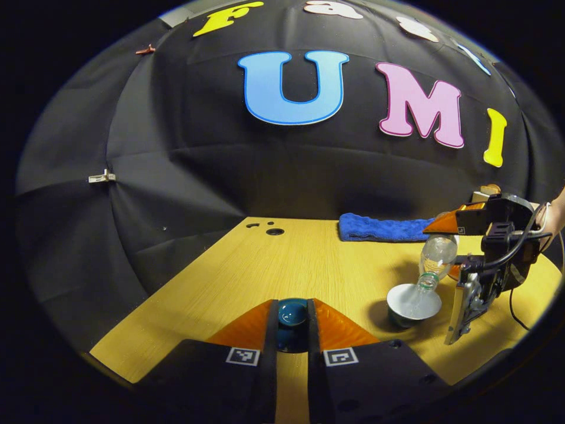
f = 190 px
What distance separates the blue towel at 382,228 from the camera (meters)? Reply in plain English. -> Seen from the camera, the blue towel at 382,228 lies at a depth of 0.508 m.
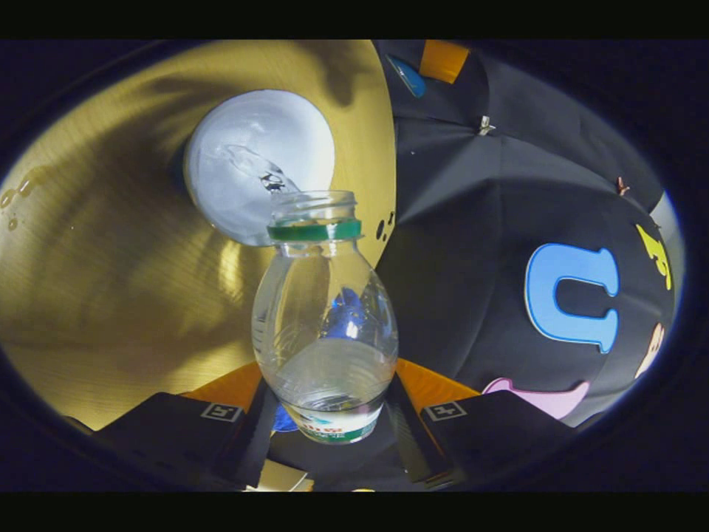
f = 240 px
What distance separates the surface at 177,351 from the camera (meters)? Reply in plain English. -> Seen from the camera, the surface at 177,351 lies at a depth of 0.108 m.
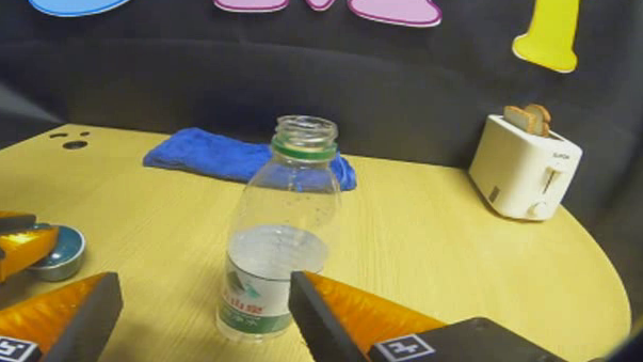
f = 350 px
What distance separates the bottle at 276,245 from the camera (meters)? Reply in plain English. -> Seen from the camera, the bottle at 276,245 lies at a depth of 0.189 m.
